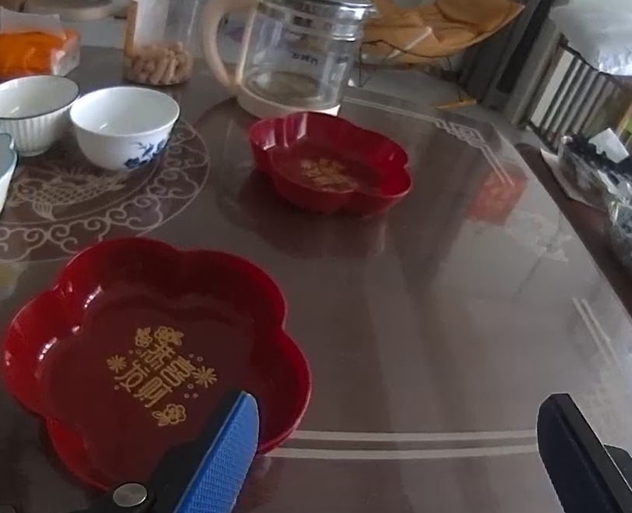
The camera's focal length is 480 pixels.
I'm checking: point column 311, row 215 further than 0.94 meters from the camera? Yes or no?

No.

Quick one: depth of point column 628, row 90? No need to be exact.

1.63 meters.

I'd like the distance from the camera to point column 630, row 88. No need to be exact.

1.61 meters.

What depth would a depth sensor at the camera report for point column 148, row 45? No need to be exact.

0.59 meters.

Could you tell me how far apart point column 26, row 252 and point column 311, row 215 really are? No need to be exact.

0.27 meters.

